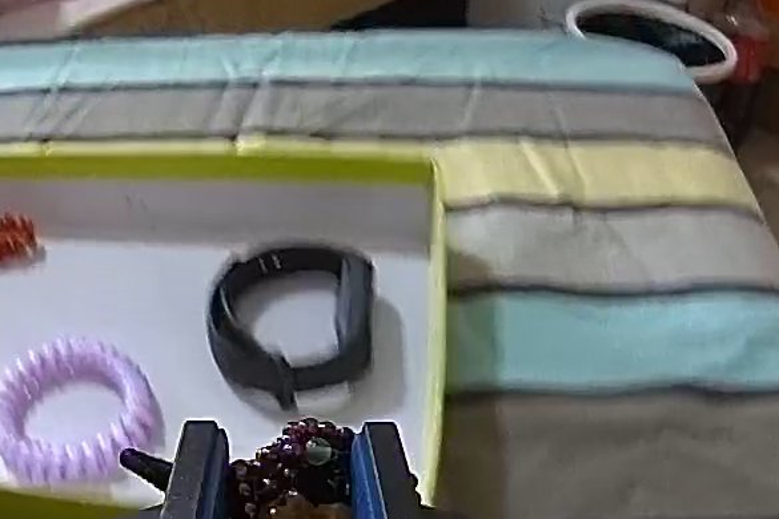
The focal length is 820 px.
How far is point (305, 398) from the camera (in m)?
0.247
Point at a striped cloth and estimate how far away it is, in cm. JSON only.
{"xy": [654, 453], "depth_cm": 21.5}
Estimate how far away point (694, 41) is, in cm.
103.3
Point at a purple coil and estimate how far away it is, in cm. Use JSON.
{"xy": [61, 362], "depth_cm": 25.9}
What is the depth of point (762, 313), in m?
0.252
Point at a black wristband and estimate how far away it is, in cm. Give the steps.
Position in the image: (239, 357)
Endpoints: (208, 327), (370, 327)
Span in pixels = 370 − 208 = 162 px
True span ≈ 5.0 cm
Distance from the camera = focal length × true span / span in pixels = 820 × 5.0 / 162 = 25.3 cm
